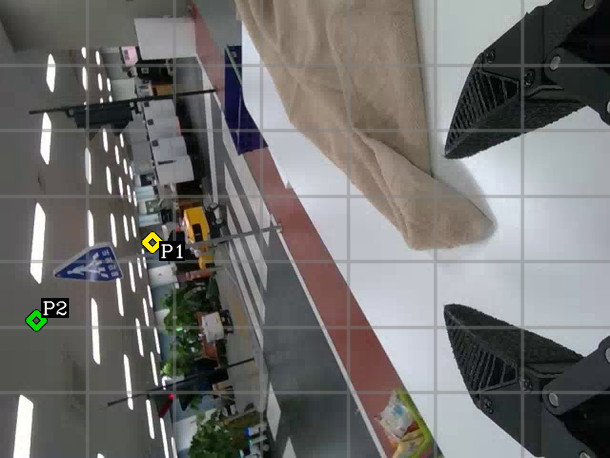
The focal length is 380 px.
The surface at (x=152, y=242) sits 9.86 metres from the camera.
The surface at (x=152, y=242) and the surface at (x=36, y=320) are 5.67 metres apart.
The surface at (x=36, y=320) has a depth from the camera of 4.31 metres.
